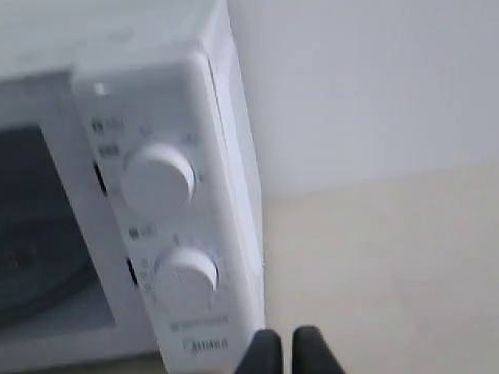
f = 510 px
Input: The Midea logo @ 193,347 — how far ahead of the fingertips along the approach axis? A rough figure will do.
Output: 25 centimeters
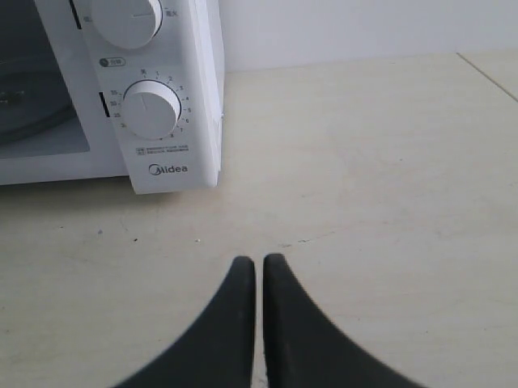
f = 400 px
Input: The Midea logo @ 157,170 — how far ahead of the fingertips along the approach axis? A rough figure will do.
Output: 25 centimeters
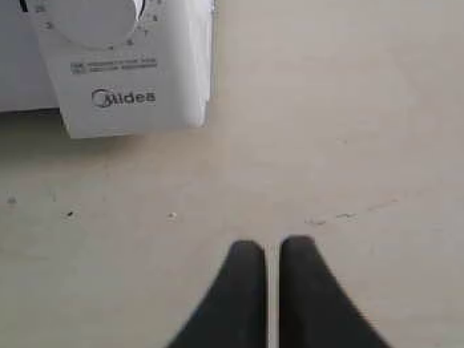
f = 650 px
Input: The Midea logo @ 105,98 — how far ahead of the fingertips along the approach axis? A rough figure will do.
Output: 25 centimeters
